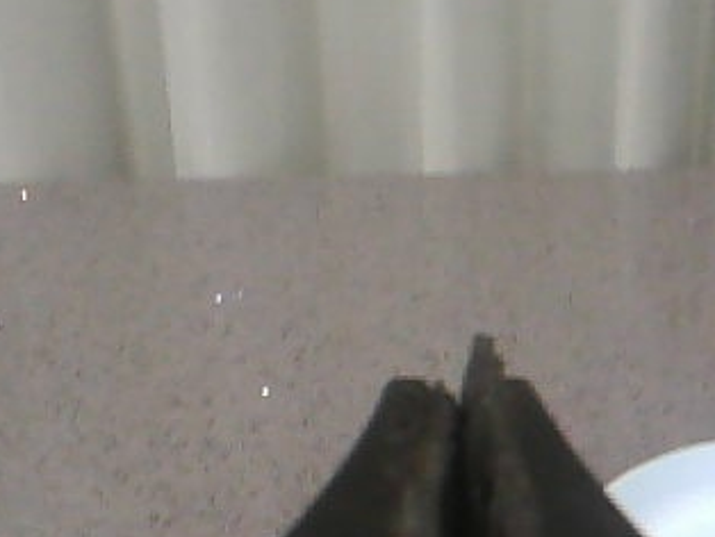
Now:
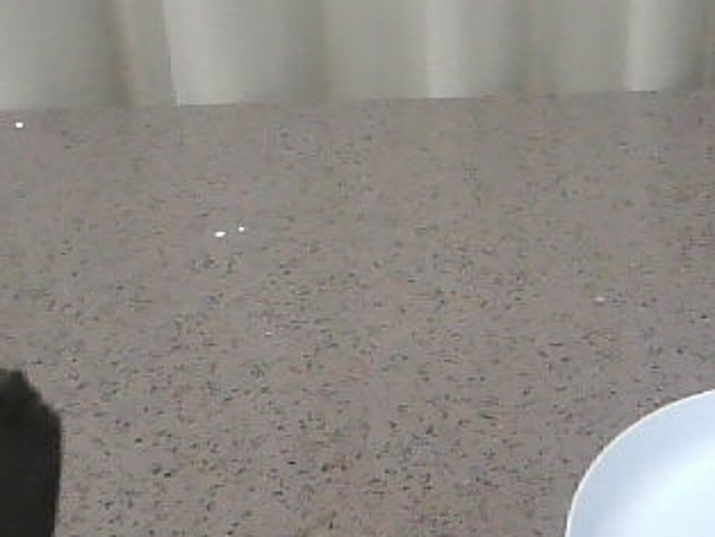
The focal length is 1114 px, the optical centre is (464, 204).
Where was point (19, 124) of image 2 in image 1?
[23, 193]
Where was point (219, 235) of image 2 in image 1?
[218, 299]
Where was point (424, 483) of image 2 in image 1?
hidden
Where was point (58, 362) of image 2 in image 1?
[59, 418]
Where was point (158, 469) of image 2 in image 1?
[156, 518]
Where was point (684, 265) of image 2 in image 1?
[671, 331]
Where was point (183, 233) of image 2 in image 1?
[183, 296]
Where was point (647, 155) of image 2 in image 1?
[636, 228]
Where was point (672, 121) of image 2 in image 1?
[660, 197]
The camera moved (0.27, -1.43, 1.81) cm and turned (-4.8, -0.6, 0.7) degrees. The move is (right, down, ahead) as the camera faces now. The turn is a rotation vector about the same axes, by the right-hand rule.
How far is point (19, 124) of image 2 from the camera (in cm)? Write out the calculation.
Same point in image 1: (23, 193)
Lens distortion: small
Without the rotation = (23, 193) rotated by (4.8, 0.6, -0.7) degrees = (34, 105)
Shift in y = 105 - 124 = -19 px
Pixels from centre = 105 - 204 = -99 px
Depth = (focal length * move down - pixels from centre * move ahead) / shift = (1114 * (-1.43) - (-99) * 1.81) / (-19) = (-1593.02 - (-179.19)) / (-19) = -1413.83 / (-19) = 74.4 cm
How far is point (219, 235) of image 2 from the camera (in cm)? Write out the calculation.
Same point in image 1: (218, 299)
Lens distortion: small
Without the rotation = (218, 299) rotated by (4.8, 0.6, -0.7) degrees = (232, 208)
Shift in y = 208 - 235 = -27 px
Pixels from centre = 208 - 204 = 4 px
Depth = (focal length * move down - pixels from centre * move ahead) / shift = (1114 * (-1.43) - 4 * 1.81) / (-27) = (-1593.02 - 7.24) / (-27) = -1600.26 / (-27) = 59.3 cm
